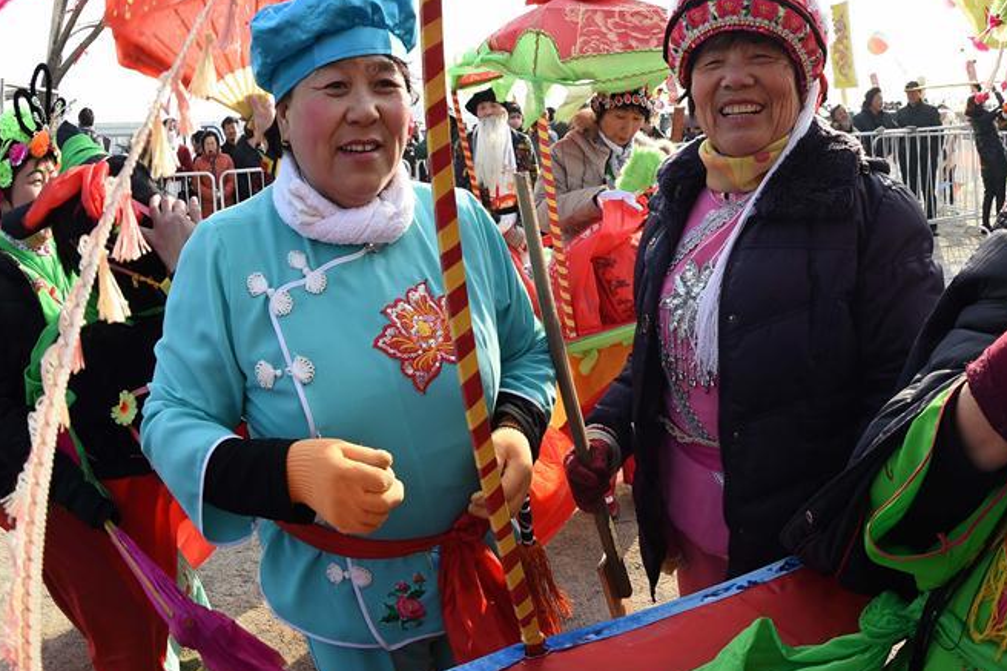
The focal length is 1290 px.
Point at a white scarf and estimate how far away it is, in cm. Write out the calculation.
Pixel: (726, 252)
Edge pixels: (696, 360), (815, 80)
Size in pixels = sqrt((815 - 696)^2 + (360 - 80)^2) = 304 px
True size: about 41.9 cm
Depth = focal length * true size / size in pixels = 1290 * 41.9 / 304 = 177.8 cm
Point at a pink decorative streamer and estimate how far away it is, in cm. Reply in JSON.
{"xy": [212, 633], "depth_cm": 208.2}
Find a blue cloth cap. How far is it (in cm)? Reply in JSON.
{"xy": [332, 25], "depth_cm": 174.6}
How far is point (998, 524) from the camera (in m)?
1.27
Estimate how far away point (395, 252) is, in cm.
181.1
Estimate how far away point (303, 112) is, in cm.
175.7
